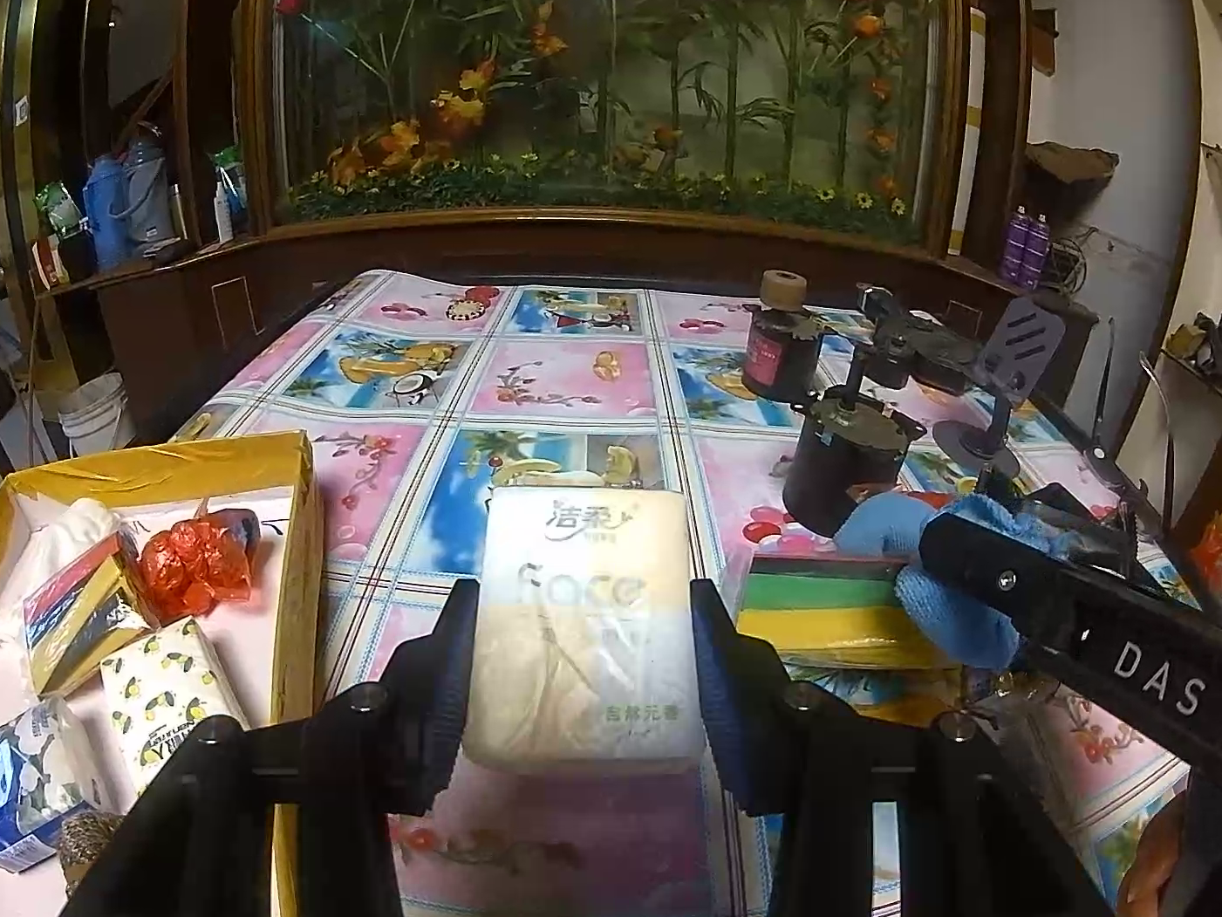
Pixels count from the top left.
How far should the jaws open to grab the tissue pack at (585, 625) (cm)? About 4.5 centimeters across.
